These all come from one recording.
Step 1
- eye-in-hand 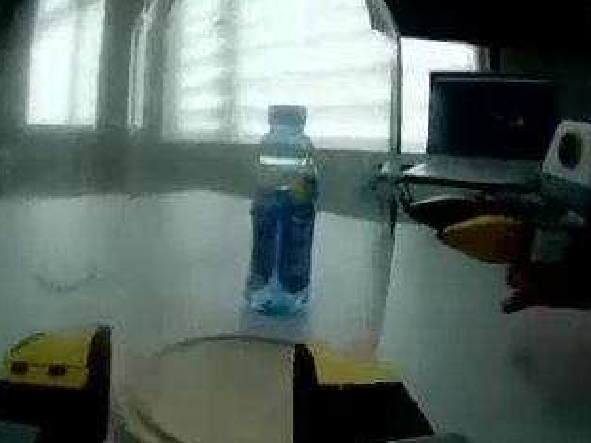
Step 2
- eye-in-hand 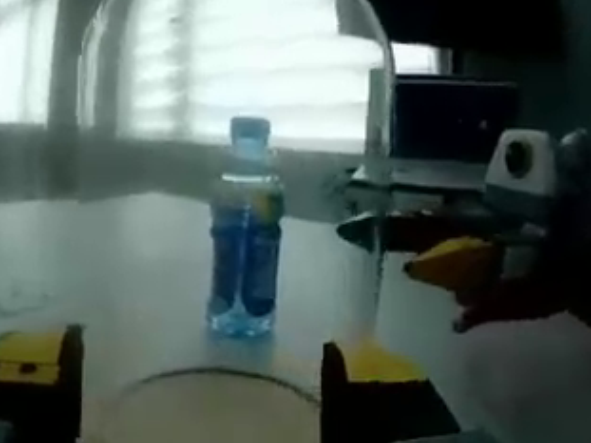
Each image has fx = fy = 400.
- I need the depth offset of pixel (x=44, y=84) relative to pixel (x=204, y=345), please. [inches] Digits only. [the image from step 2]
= 83.2
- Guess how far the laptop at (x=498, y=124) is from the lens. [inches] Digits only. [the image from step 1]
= 37.8
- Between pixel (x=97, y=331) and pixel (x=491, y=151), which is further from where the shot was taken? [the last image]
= pixel (x=491, y=151)
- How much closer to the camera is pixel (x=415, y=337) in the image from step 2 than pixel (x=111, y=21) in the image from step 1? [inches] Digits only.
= 83.2
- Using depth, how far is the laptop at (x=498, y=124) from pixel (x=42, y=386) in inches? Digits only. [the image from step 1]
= 43.9
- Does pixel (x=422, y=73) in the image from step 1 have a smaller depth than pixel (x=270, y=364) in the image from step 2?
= no
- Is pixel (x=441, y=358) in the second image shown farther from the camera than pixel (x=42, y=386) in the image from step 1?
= yes
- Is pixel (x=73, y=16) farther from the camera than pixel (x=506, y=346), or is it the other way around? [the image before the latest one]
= pixel (x=73, y=16)
